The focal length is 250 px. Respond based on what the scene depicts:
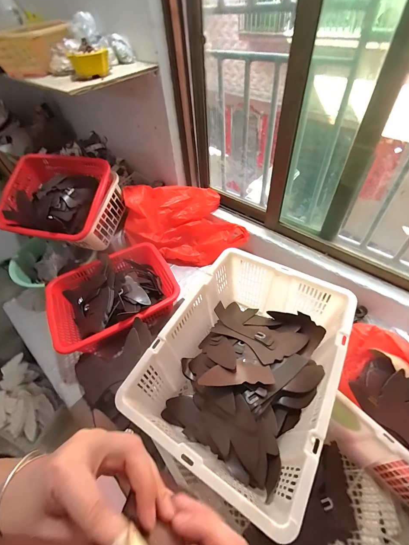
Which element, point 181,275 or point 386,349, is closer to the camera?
point 386,349

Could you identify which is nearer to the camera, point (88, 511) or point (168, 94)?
point (88, 511)

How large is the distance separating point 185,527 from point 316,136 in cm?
81.8

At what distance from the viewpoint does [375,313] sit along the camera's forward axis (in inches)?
31.66

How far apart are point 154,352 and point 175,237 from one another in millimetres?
632

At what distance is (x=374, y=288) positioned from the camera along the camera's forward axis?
0.751m

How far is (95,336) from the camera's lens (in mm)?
704

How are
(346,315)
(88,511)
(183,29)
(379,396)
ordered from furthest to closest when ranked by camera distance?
(183,29) → (379,396) → (346,315) → (88,511)

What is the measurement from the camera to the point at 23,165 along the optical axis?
925 mm

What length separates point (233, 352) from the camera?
1.715 feet

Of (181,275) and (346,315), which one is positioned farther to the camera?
(181,275)

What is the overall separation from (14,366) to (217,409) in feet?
4.316

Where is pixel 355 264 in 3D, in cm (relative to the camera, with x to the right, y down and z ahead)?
(49.4, -2.9, 79.3)

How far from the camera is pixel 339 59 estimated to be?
569mm

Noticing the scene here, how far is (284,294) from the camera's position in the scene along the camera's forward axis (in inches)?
22.64

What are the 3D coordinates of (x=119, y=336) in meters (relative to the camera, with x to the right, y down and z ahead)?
(-0.280, 0.207, 0.827)

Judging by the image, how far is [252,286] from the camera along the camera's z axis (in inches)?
24.53

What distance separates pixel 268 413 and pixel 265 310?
24.5cm

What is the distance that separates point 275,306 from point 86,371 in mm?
555

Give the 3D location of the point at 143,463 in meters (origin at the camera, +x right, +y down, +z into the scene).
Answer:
(-0.045, 0.142, 0.192)

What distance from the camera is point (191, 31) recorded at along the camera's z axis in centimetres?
71.4

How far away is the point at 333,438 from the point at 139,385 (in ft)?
1.584

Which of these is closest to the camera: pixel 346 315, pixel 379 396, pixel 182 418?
pixel 346 315
